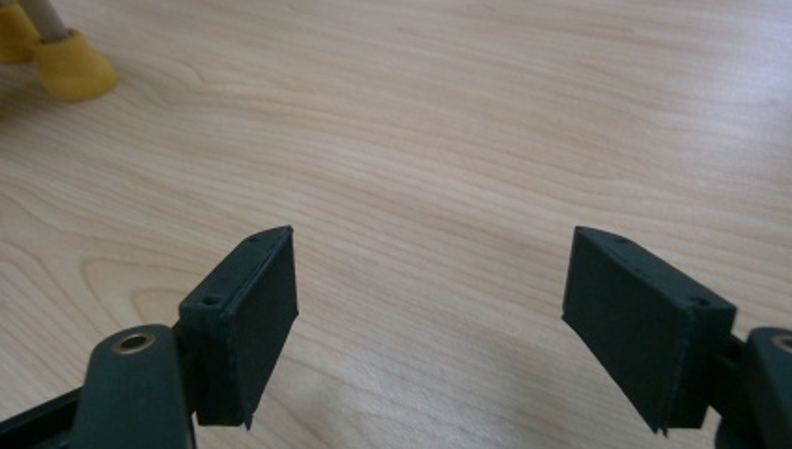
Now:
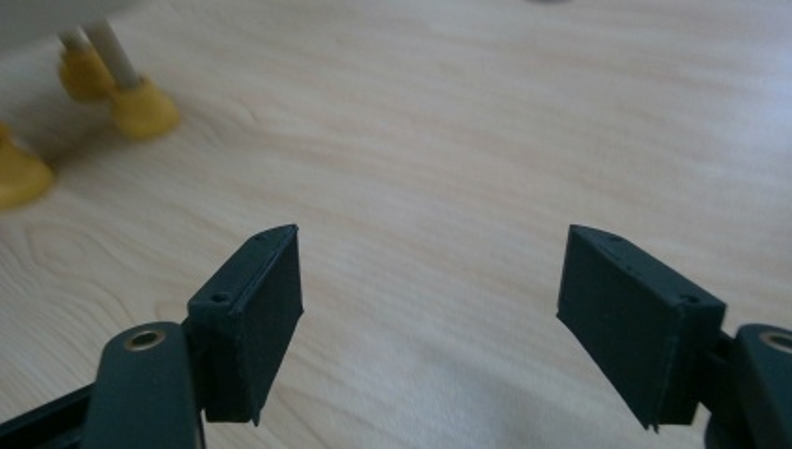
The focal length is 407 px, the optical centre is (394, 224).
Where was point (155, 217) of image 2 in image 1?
[85, 175]
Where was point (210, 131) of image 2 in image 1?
[151, 91]
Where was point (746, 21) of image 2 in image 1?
out of view
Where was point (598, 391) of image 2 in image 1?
[561, 325]
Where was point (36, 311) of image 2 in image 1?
out of view
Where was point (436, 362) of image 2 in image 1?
[390, 304]
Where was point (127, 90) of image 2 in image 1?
[53, 42]
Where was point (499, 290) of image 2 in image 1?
[458, 233]
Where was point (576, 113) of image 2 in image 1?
[535, 68]
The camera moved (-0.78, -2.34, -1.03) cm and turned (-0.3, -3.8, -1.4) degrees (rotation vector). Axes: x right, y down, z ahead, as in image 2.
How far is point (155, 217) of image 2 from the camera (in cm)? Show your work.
Same point in image 1: (85, 175)
Lens distortion: small
With the camera's turn undone = (85, 175) rotated by (0.3, 3.8, 1.4) degrees = (127, 168)
Shift in y = 168 - 217 = -49 px
Pixels from centre = 168 - 224 = -56 px
Depth = (focal length * move down - pixels from centre * move ahead) / shift = (407 * (-2.34) - (-56) * (-1.03)) / (-49) = (-952.38 - 57.68) / (-49) = -1010.06 / (-49) = 20.6 cm
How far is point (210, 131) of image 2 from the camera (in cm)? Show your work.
Same point in image 1: (151, 91)
Lens distortion: small
With the camera's turn undone = (151, 91) rotated by (0.3, 3.8, 1.4) degrees = (189, 88)
Shift in y = 88 - 131 = -43 px
Pixels from centre = 88 - 224 = -136 px
Depth = (focal length * move down - pixels from centre * move ahead) / shift = (407 * (-2.34) - (-136) * (-1.03)) / (-43) = (-952.38 - 140.08) / (-43) = -1092.46 / (-43) = 25.4 cm
